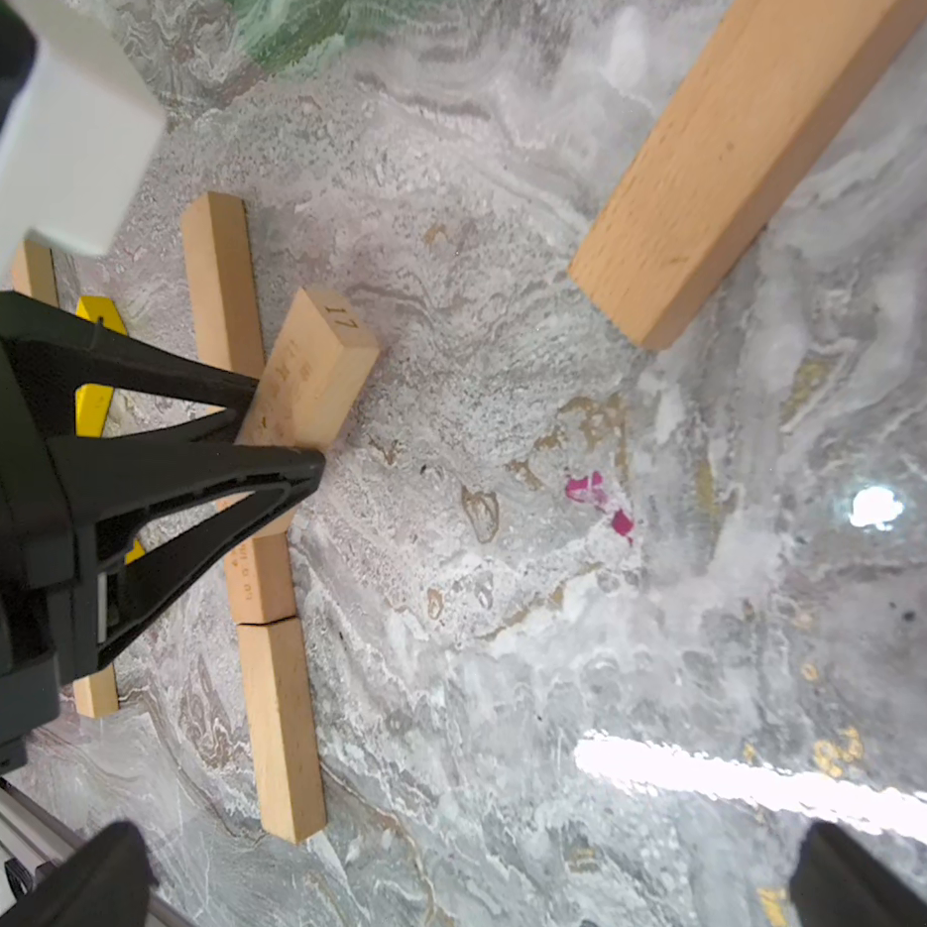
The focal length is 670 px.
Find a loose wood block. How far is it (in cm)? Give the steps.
Position in the image: (768, 105)
Edge pixels: (700, 56), (825, 150)
Span in pixels = sqrt((825 - 700)^2 + (150 - 56)^2) = 156 px
Real span ≈ 2.7 cm
Depth = focal length * real span / span in pixels = 670 * 2.7 / 156 = 11.6 cm
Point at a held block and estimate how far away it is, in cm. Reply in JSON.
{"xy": [320, 352], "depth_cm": 18.2}
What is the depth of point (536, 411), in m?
0.171
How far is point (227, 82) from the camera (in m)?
0.255
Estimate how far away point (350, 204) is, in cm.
21.2
